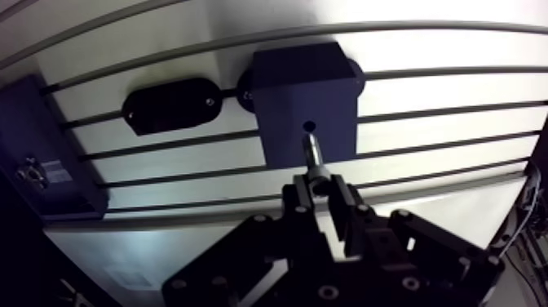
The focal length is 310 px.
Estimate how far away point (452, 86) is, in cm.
27.8
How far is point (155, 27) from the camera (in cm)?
24.4
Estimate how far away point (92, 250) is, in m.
0.462
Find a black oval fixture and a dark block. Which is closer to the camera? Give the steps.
Black oval fixture: pixel (170, 105), depth ≈ 28.3 cm
Dark block: pixel (288, 86), depth ≈ 20.8 cm
Compare the depths: 20.8 < 28.3
Closer to the camera: dark block
